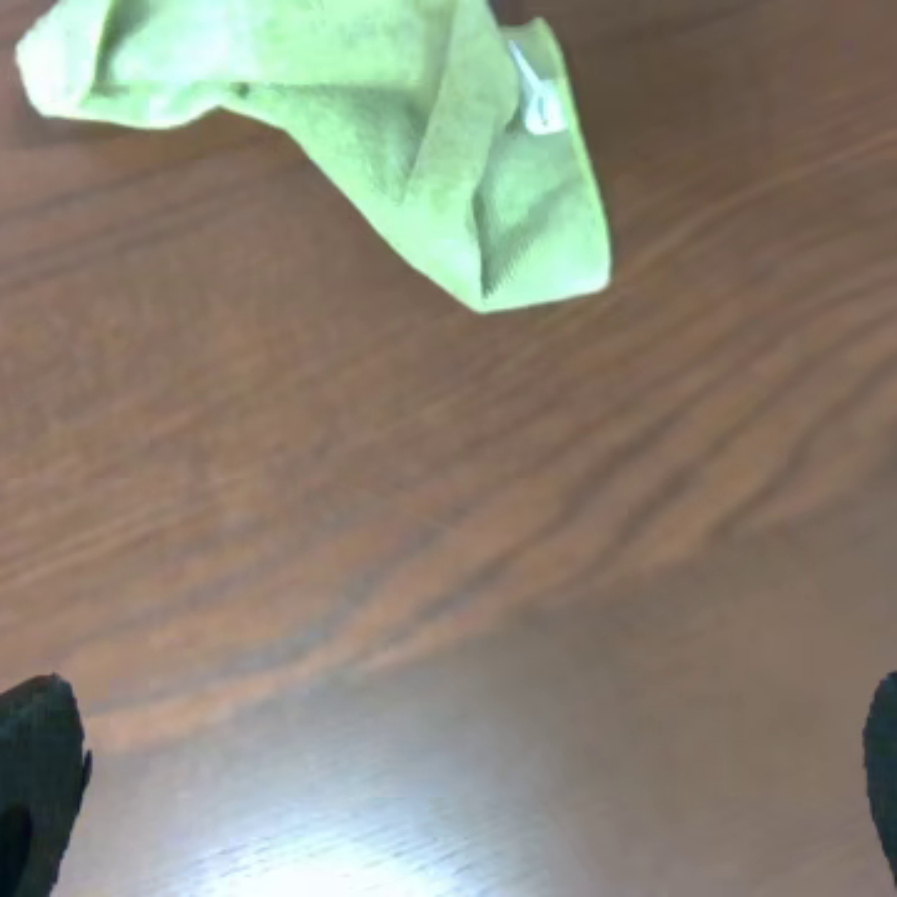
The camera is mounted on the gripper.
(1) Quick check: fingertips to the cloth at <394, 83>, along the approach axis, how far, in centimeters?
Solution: 24.4 centimeters from the fingertips.
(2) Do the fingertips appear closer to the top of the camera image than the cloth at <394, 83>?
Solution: No.
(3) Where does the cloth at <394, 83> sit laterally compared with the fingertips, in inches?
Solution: 1.0 inches to the left.
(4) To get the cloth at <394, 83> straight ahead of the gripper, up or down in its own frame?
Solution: The gripper should go up.
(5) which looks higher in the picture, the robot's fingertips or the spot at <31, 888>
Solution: The robot's fingertips are higher in the picture.
